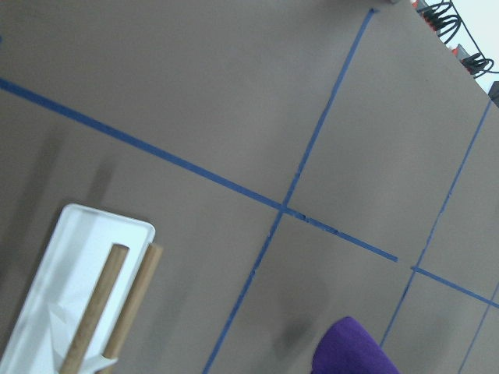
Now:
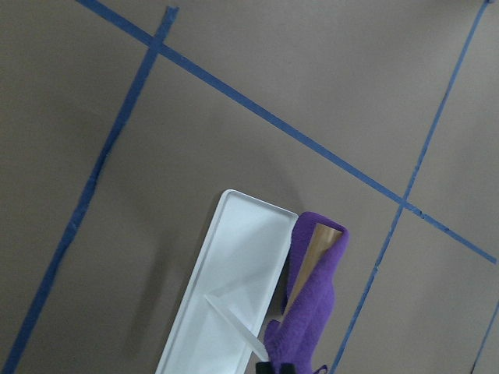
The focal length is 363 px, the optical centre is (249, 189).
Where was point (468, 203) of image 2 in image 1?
[362, 206]
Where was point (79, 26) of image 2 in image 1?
out of view
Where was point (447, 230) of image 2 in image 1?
[337, 232]
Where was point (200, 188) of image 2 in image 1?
[37, 202]
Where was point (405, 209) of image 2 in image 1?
[285, 215]
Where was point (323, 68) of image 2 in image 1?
[176, 80]
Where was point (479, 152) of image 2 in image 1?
[371, 156]
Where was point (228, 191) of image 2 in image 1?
[70, 205]
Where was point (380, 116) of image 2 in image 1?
[249, 125]
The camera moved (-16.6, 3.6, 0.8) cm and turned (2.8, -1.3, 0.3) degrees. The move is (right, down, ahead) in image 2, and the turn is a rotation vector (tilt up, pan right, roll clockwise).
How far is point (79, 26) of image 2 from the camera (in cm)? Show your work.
In image 1: out of view, so can't triangulate
Estimated depth ≈ 30.2 cm
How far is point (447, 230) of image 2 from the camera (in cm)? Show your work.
In image 1: (337, 232)
Lens distortion: small
With the camera's turn undone = (337, 232) rotated by (-2.8, 1.3, -0.3) degrees = (347, 250)
Disparity in x = 347 - 447 = -100 px
Pixels from centre = 347 - 249 = 98 px
Depth = (focal length · move right - pixels from centre · move ahead) / disparity = (363 · (-16.6) - 98 · 0.8) / (-100) = (-6025.8 - 78.4) / (-100) = -6104.2 / (-100) = 61.0 cm
